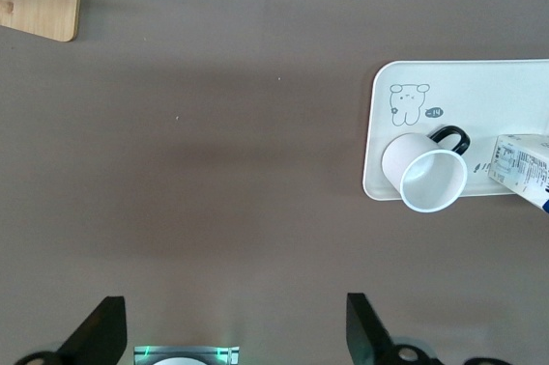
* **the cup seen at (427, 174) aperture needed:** 10.6 cm
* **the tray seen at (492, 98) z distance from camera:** 55.6 cm
